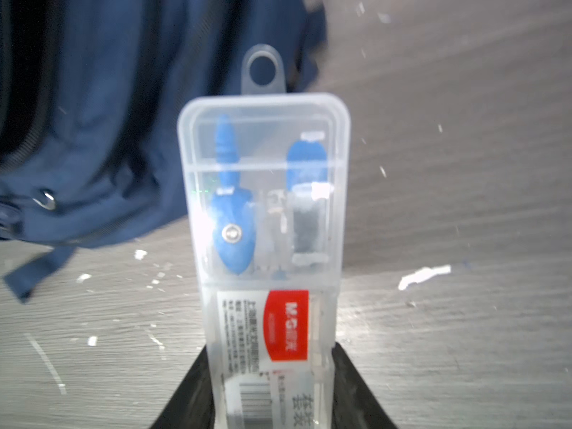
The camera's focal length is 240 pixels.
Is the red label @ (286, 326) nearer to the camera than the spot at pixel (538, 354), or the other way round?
the red label @ (286, 326)
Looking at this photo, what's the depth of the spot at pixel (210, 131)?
approximately 6.5 centimeters
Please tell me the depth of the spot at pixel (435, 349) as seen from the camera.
approximately 16.4 centimeters
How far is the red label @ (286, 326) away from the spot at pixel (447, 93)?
approximately 16.9 centimeters
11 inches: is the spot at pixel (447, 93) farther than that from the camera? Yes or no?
no
